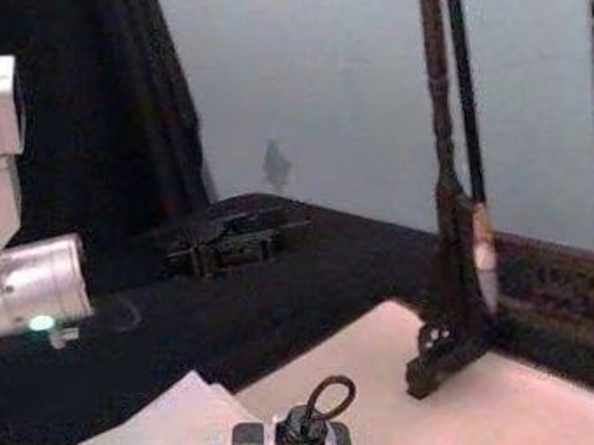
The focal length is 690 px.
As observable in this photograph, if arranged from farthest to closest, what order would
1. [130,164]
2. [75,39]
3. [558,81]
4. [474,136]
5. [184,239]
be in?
[130,164], [75,39], [558,81], [184,239], [474,136]

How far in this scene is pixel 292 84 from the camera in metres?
0.849

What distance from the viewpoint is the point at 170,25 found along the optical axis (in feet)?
3.400

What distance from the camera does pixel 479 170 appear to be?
418 mm

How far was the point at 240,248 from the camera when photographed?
43.4 centimetres

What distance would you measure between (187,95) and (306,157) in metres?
0.282

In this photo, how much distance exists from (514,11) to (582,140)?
118 mm

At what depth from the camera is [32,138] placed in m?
0.972

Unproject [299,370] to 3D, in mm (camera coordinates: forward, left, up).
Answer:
(537, -2, -116)

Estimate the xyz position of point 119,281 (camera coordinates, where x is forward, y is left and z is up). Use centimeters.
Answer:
(44.3, 11.6, -3.9)

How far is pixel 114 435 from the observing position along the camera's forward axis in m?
0.499

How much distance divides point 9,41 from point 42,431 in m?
0.619

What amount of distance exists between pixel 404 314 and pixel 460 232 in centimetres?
14.1

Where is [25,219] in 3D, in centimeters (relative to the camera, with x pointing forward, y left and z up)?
(98.7, 39.9, 0.5)

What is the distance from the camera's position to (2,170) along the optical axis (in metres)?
0.369

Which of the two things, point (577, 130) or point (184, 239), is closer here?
point (184, 239)

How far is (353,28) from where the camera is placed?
2.379ft

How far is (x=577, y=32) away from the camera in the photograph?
1.740ft

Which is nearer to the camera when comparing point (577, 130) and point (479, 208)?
point (479, 208)

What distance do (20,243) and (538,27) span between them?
2.461 ft

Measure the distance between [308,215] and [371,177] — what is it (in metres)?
0.117

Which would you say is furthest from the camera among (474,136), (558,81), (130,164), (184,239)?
(130,164)

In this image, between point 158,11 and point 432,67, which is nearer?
point 432,67
